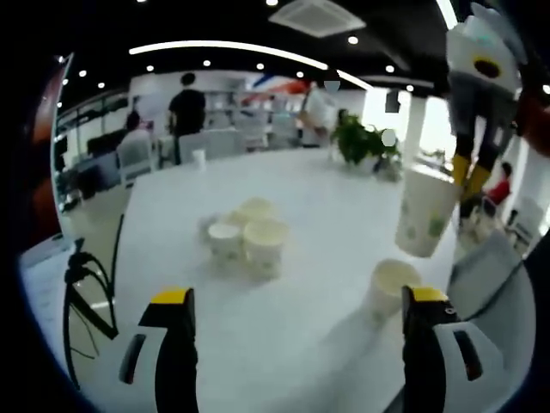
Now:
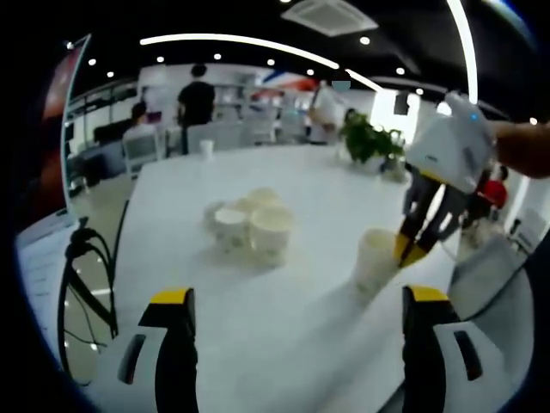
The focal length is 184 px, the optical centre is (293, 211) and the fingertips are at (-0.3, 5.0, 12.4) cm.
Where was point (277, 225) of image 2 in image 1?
[270, 238]
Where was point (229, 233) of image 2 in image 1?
[223, 248]
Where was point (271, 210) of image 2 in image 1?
[264, 222]
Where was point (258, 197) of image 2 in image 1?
[250, 209]
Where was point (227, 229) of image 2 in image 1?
[221, 244]
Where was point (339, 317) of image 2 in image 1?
[339, 327]
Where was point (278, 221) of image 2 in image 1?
[272, 234]
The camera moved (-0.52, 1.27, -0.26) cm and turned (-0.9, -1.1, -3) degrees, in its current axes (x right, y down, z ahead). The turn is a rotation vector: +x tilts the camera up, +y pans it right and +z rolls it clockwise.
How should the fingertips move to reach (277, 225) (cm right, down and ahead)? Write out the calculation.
In image 1: (270, 238)
Lens distortion: small
With the camera's turn undone = (270, 238) rotated by (0.9, 1.1, 3) degrees = (272, 234)
Disparity in y = 234 − 225 = 9 px, too small to triangulate
Depth by eye ≈ 27.6 cm
Right of the camera = (x − centre x) × depth / focal length = (277 − 293) × 27.6 / 184 = -2.4 cm
Down from the camera = (y − centre y) × depth / focal length = (225 − 211) × 27.6 / 184 = 2.1 cm
Offset = (right, down, depth) − fingertips = (-2.4, 2.1, 27.6) − (-0.3, 5.0, 12.4) = (-2.1, -2.9, 15.2) cm
Would the fingertips close on that exact spot? no
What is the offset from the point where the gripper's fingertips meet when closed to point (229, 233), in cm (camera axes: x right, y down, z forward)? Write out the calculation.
In image 1: (223, 248)
Lens distortion: small
With the camera's turn undone = (223, 248) rotated by (0.9, 1.1, 3) degrees = (225, 241)
Disparity in y = 241 − 233 = 8 px, too small to triangulate
Depth by eye ≈ 26.9 cm
Right of the camera ≈ -9.8 cm
Down from the camera ≈ 3.3 cm
Offset = (right, down, depth) − fingertips = (-9.8, 3.3, 26.9) − (-0.3, 5.0, 12.4) = (-9.5, -1.7, 14.5) cm
Would the fingertips close on that exact spot? no
